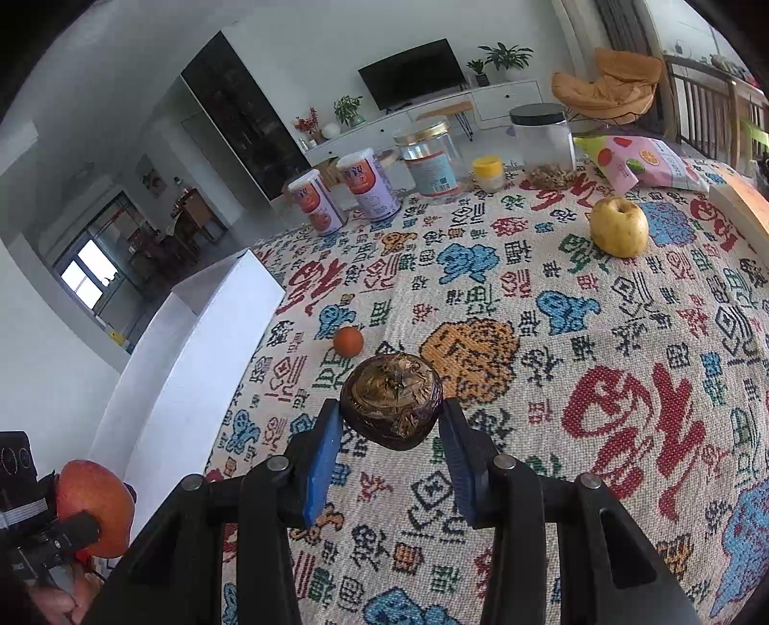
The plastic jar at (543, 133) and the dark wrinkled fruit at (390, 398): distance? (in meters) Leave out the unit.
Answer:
0.406
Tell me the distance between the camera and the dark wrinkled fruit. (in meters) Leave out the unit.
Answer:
0.105
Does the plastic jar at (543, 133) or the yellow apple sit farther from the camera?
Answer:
plastic jar
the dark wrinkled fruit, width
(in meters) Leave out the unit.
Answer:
0.037
